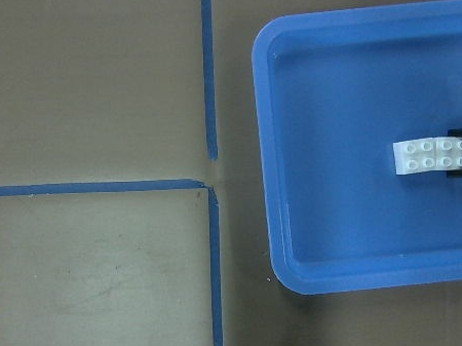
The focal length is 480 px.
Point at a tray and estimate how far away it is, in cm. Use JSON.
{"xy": [356, 81], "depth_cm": 48.0}
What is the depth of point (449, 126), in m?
0.482
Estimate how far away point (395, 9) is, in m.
0.444
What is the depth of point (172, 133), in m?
0.486
